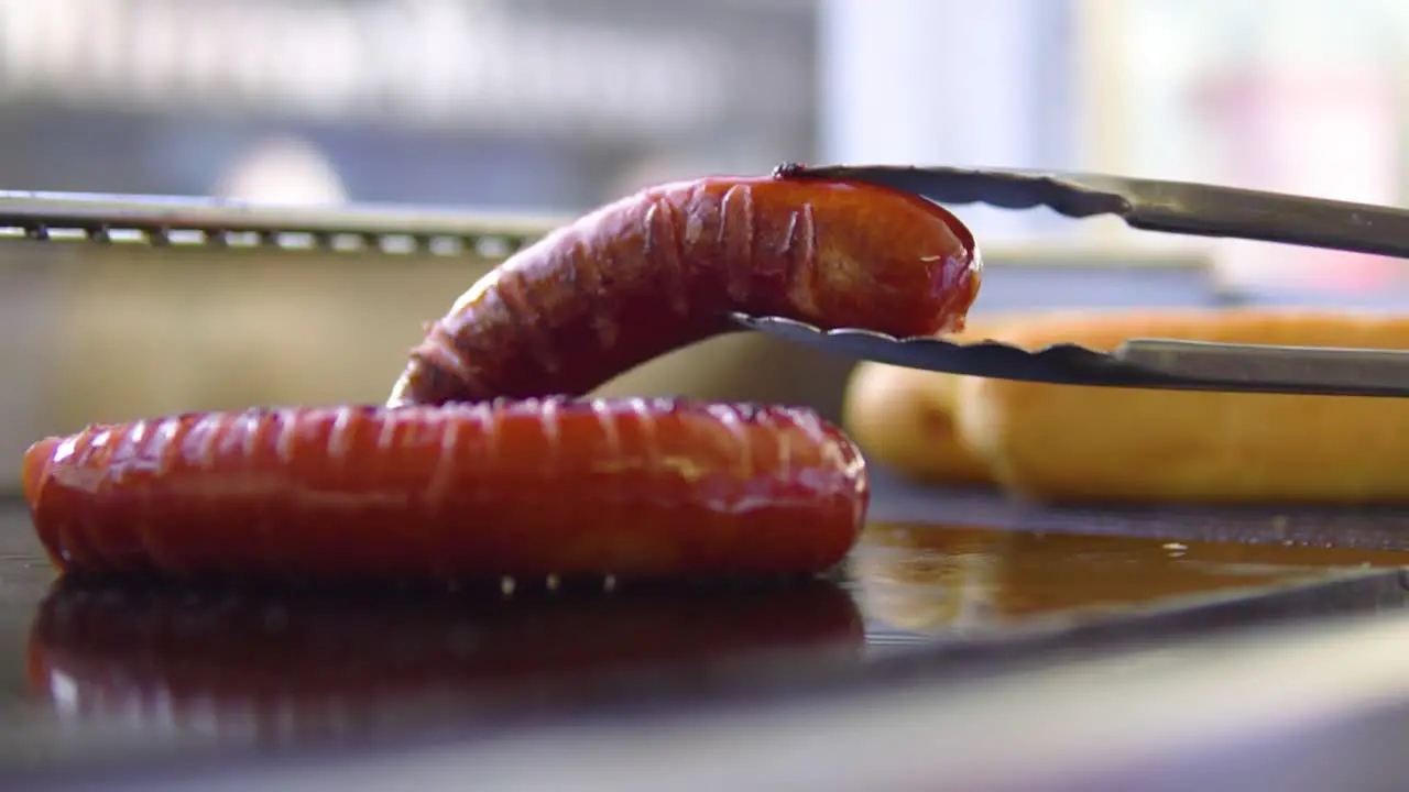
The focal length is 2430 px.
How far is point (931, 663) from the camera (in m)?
0.319
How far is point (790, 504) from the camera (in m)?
0.395
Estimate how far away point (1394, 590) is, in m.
0.382
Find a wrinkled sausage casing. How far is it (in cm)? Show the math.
Position in the image: (452, 490)
Edge pixels: (30, 495), (864, 490)
Span in the image = √((864 − 30)² + (495 − 490)²) = 834 px
True span ≈ 13.5 cm
Distance = focal length × true span / span in the image = 2430 × 13.5 / 834 = 39.3 cm
